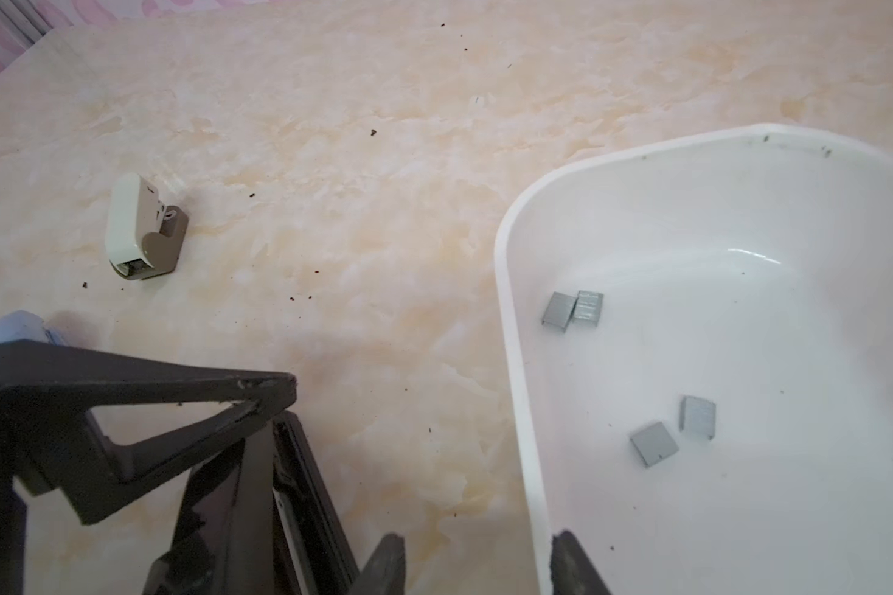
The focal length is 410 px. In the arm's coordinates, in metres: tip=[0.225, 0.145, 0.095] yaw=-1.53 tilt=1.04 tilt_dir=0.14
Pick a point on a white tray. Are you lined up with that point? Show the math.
White tray: pixel (852, 535)
Where the gripper would land if it went straight down: (508, 573)
Error right in the image ≈ 0.132 m
Error up in the image ≈ 0.009 m
Image right, in the arm's axes = (cos(yaw), sin(yaw)) = (cos(-1.53), sin(-1.53)) = (0.041, -0.999)
Image up, in the arm's axes = (-sin(yaw), cos(yaw)) = (0.999, 0.041)
Move = error right × image right + error up × image up = 0.132 × (0.041, -0.999) + 0.009 × (0.999, 0.041) = (0.014, -0.131) m
New position = tip + move = (0.225, 0.145) + (0.014, -0.131) = (0.239, 0.014) m
Length of the move = √(0.014² + (-0.131)²) = 0.132 m
Lined up (within 0.02 m)? 0.132 ≥ 0.02, so no
